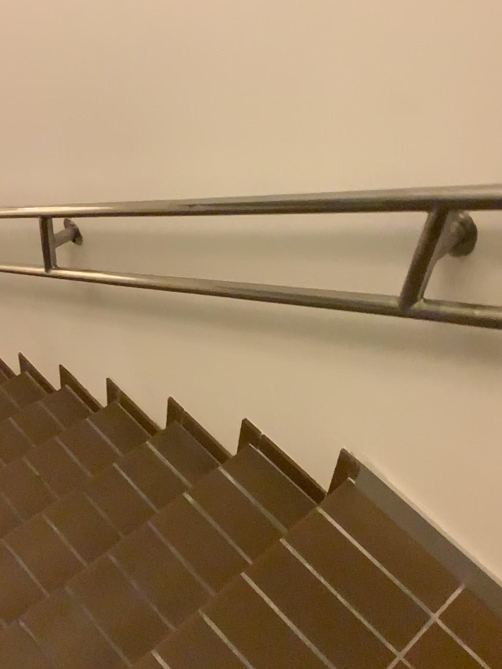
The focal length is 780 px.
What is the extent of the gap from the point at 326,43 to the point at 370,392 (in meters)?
0.65

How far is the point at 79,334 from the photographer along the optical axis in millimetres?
2431

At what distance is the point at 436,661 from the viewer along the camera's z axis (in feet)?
4.58

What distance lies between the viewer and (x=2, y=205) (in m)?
2.42

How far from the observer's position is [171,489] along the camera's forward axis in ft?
6.31

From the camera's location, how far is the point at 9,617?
66.6 inches

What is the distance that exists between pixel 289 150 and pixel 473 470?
641 mm

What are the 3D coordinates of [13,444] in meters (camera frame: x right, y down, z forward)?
(-0.73, 0.34, 2.44)

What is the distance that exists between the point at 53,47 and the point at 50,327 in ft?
3.53

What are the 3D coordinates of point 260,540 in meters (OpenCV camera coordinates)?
(0.02, 0.44, 1.69)

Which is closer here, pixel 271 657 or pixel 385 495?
pixel 271 657

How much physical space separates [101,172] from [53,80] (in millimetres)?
237

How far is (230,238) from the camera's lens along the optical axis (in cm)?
160

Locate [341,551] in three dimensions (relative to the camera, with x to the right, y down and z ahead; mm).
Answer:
(176, 422, 1532)

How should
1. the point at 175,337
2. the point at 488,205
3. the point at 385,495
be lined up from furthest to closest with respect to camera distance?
the point at 175,337, the point at 385,495, the point at 488,205

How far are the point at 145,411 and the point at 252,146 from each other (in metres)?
1.10

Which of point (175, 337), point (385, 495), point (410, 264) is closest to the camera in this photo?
point (410, 264)

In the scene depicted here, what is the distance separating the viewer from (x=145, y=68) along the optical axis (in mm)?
1522

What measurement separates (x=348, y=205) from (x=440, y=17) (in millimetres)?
343

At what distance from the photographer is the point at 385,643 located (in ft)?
4.63

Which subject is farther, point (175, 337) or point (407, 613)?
point (175, 337)

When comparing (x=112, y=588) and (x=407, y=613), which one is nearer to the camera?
(x=407, y=613)

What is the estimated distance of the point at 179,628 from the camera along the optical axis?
1409 millimetres
